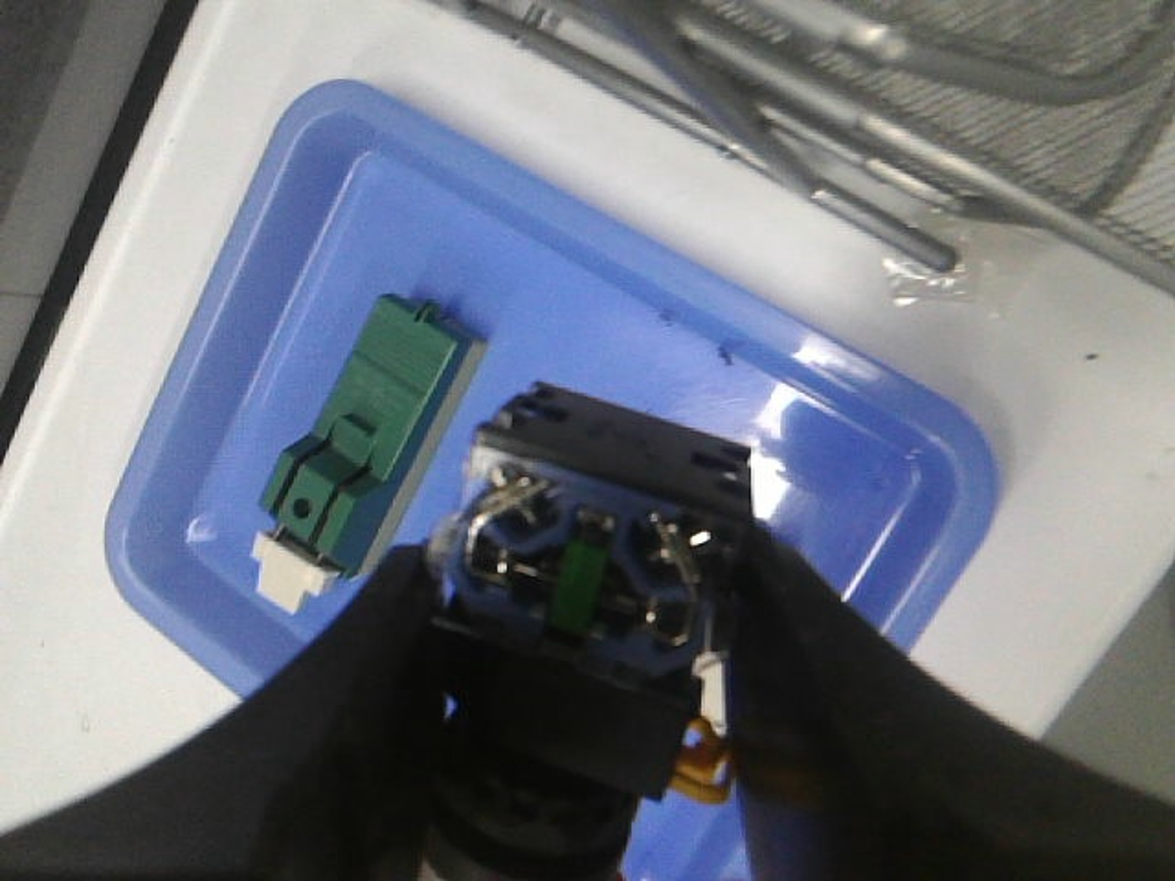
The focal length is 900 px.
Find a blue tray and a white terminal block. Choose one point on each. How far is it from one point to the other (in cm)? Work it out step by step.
Blue tray: at (369, 202), depth ≈ 40.8 cm
White terminal block: at (290, 577), depth ≈ 38.3 cm
Offset in the image plane ≈ 16.6 cm
Depth offset = 40.8 - 38.3 = 2.5 cm
Total distance = √(offset in the image plane² + depth offset²) = √(16.6² + 2.5²) = 16.8 cm
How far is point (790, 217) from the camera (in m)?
0.352
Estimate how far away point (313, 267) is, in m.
0.420
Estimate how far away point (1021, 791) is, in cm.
6.5
